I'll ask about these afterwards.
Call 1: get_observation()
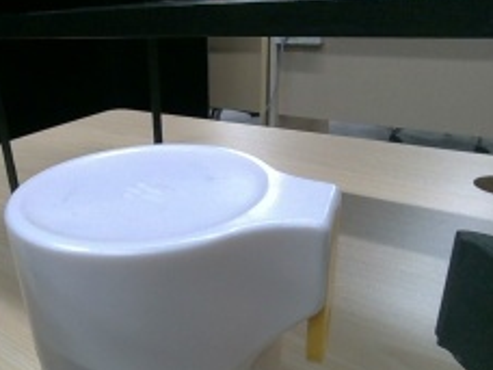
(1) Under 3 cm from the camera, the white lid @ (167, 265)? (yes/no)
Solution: No
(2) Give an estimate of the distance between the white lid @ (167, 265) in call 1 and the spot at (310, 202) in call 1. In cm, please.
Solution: 3.1
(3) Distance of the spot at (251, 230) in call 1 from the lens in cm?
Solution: 8.3
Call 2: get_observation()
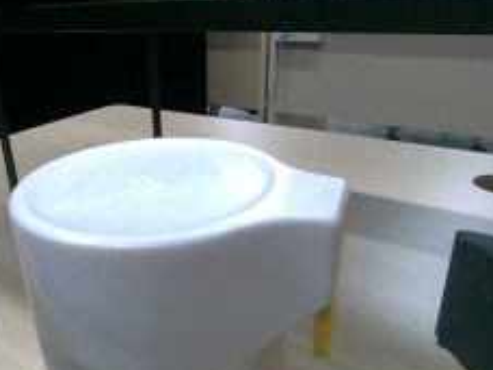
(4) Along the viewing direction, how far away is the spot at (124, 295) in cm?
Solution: 7.7
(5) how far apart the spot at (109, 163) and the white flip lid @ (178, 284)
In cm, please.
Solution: 4.2
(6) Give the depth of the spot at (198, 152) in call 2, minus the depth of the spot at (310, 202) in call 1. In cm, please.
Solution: 2.0
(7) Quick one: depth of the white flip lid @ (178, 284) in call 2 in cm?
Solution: 7.9
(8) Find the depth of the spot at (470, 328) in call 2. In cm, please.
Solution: 8.8
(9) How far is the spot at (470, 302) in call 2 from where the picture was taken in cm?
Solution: 8.8
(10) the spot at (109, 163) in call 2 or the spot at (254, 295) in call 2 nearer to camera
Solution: spot at (254, 295) in call 2
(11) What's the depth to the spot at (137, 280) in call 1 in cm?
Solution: 7.7
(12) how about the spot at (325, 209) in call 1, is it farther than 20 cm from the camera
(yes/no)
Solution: No
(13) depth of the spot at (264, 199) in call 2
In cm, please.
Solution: 8.9
